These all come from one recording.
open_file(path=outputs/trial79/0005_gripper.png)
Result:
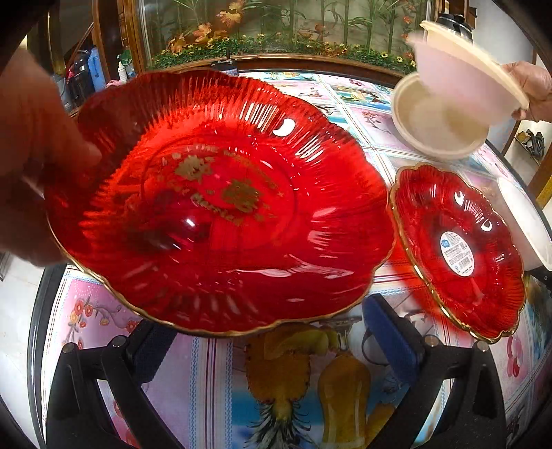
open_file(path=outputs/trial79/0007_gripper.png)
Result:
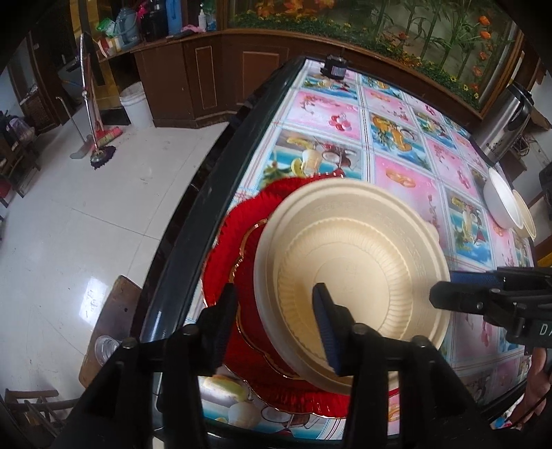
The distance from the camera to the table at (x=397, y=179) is 0.269 m.
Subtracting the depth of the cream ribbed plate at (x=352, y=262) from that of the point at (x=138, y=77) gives 0.992 m.
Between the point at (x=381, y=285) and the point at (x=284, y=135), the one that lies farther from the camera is the point at (x=284, y=135).
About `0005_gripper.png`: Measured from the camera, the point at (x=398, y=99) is 0.220 m away.
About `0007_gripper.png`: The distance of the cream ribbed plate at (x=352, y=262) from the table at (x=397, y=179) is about 0.191 m.
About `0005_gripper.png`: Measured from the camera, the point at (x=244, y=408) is 0.078 m away.
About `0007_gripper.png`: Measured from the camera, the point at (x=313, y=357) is 0.102 m away.
